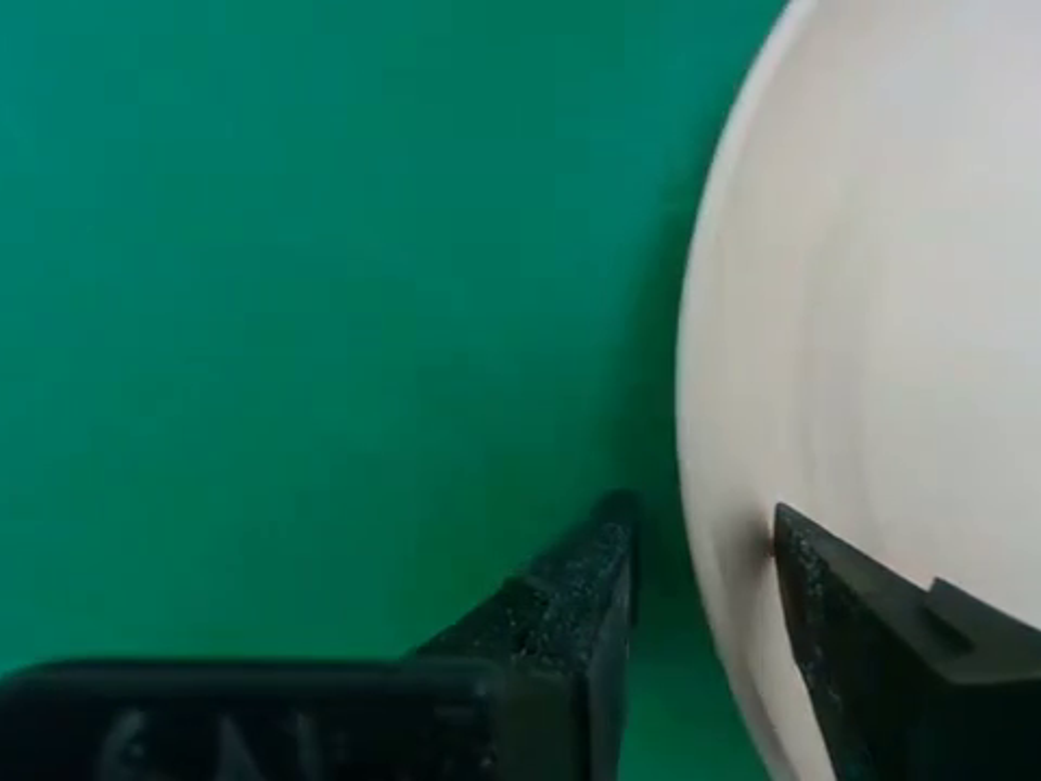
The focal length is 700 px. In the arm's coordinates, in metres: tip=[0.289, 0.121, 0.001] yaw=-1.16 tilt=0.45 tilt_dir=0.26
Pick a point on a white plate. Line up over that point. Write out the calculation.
White plate: pixel (998, 369)
Spot straight below the gripper: (696, 512)
Offset right in the picture ≈ 0.053 m
Offset up in the picture ≈ 0.023 m
Picture right, in the arm's axes = (cos(yaw), sin(yaw)) = (cos(-1.16), sin(-1.16)) = (0.399, -0.917)
Picture up, in the arm's axes = (-sin(yaw), cos(yaw)) = (0.917, 0.399)
Move = offset right × picture right + offset up × picture up = 0.053 × (0.399, -0.917) + 0.023 × (0.917, 0.399) = (0.042, -0.039) m
Goal = tip + move = (0.289, 0.121) + (0.042, -0.039) = (0.331, 0.082) m
Length of the move = √(0.042² + (-0.039)²) = 0.057 m
Lined up already (within 0.02 m)? 0.057 ≥ 0.02, so no
